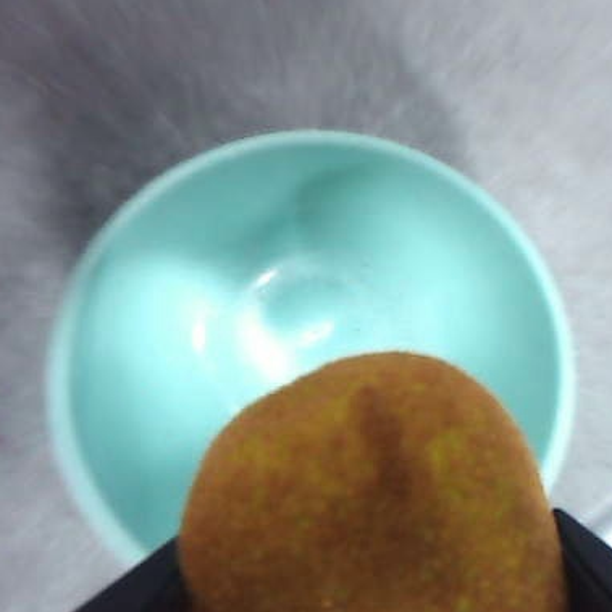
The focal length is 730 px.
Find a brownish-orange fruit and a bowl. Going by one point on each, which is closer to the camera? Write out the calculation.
Brownish-orange fruit: at (370, 559), depth ≈ 9.0 cm
Bowl: at (285, 252), depth ≈ 21.1 cm
Comparison: 9.0 < 21.1
Closer to the camera: brownish-orange fruit
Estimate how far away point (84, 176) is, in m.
0.21
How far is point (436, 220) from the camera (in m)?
0.19
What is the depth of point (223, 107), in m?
0.21
